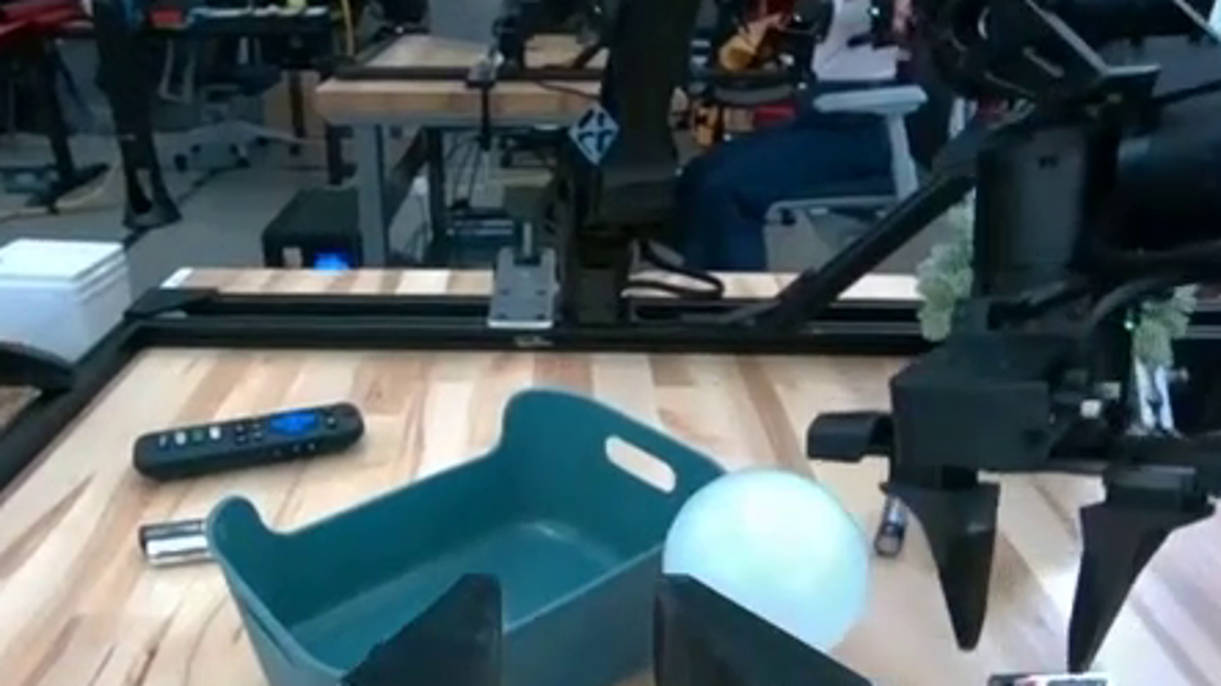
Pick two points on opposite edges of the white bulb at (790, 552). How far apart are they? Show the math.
Real span ~ 5.3 cm
Opposite edges: (690, 501), (864, 590)
Span in the image = sqrt((864 - 690)**2 + (590 - 501)**2) = 195 px
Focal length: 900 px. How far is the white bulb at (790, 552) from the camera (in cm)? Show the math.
Distance from the camera = focal length * real span / span in the image = 900 * 5.3 / 195 = 24.5 cm
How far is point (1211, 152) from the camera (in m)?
0.28
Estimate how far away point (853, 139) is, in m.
2.26
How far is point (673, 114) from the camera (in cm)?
62.8
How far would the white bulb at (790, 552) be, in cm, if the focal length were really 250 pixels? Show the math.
Distance from the camera = focal length * real span / span in the image = 250 * 5.3 / 195 = 6.8 cm
